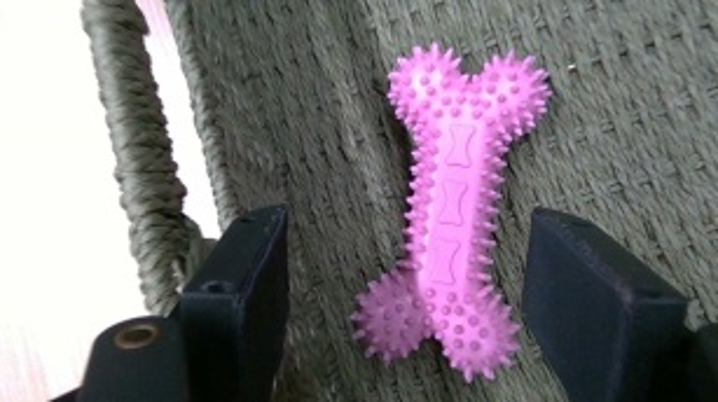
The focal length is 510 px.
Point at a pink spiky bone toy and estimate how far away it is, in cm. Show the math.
Location: (466, 113)
Edges: (434, 338), (466, 76)
Size in the image = √((466 - 434)² + (338 - 76)²) = 264 px
Real size ≈ 9.4 cm
Depth = focal length · real size / size in the image = 510 · 9.4 / 264 = 18.2 cm
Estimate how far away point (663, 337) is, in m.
0.069
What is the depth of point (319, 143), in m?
0.219
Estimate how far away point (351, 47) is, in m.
0.223
